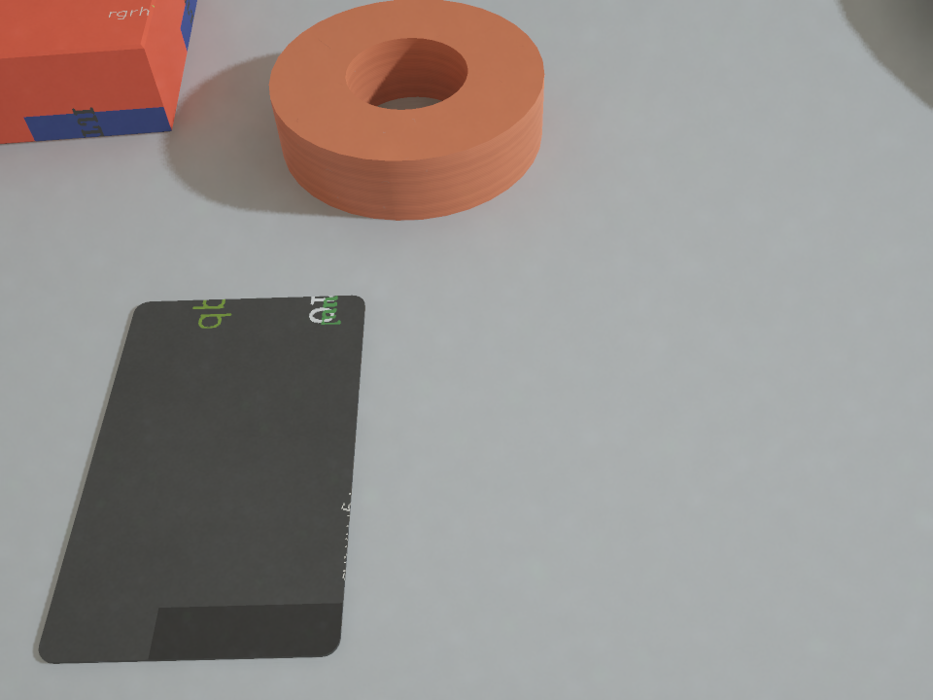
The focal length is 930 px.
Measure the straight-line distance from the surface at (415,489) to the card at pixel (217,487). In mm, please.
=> Around 40mm.
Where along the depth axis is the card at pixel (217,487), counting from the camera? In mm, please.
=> Around 186mm.
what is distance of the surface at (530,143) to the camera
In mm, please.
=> Around 240mm.
